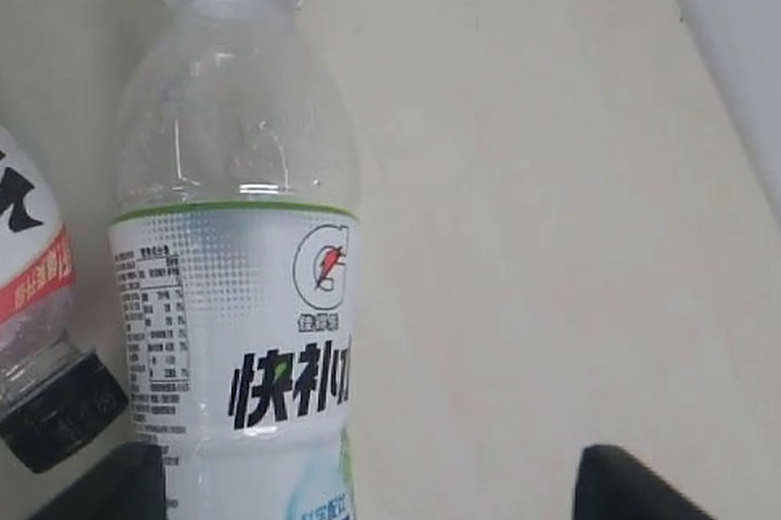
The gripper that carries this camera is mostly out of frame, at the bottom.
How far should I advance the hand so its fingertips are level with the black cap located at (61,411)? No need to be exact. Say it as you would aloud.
Eight centimetres
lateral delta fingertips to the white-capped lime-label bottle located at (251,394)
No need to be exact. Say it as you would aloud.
Three centimetres left
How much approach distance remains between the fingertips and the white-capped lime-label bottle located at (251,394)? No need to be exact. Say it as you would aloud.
Seven centimetres
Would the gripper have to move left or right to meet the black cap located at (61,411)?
Left
